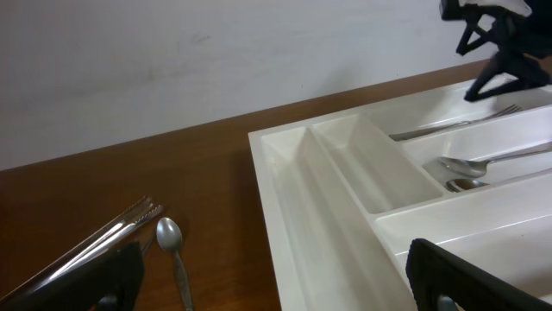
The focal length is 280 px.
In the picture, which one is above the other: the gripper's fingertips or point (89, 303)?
the gripper's fingertips
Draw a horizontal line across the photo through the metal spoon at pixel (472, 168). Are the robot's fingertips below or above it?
below
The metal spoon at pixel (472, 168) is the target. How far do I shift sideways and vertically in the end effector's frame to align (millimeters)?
right 244mm, down 94mm
